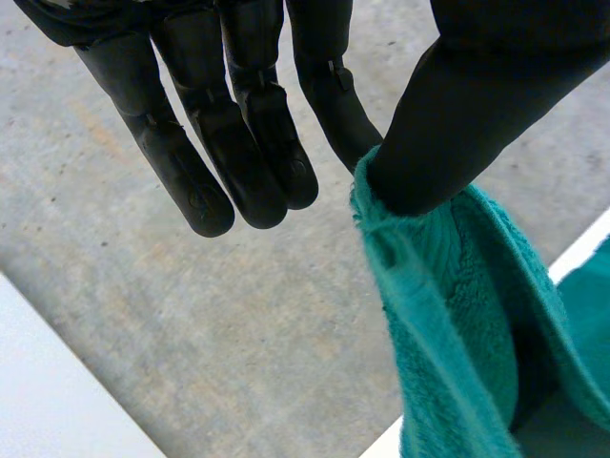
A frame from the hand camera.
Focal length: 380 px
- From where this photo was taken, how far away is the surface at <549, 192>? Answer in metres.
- about 0.591 m
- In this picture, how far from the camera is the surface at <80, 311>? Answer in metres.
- about 0.514 m
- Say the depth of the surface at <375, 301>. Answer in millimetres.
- about 555 mm
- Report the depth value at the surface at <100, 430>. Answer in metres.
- about 0.497 m
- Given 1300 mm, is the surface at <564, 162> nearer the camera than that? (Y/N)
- Y
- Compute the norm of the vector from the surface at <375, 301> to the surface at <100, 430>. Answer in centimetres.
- about 41.6 cm
